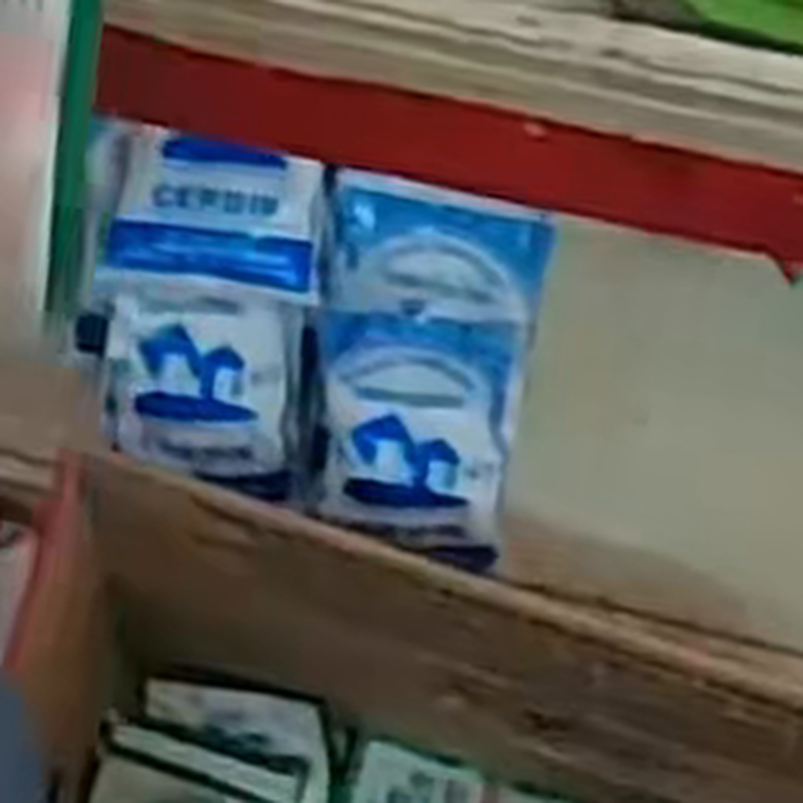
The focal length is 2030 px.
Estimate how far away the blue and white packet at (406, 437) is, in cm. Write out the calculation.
Endpoints: (418, 314), (419, 551)
Real span ~ 8.8 cm
Span in the image = sqrt((419 - 418)**2 + (551 - 314)**2) = 237 px
Depth = focal length * real span / span in the image = 2030 * 8.8 / 237 = 75.4 cm
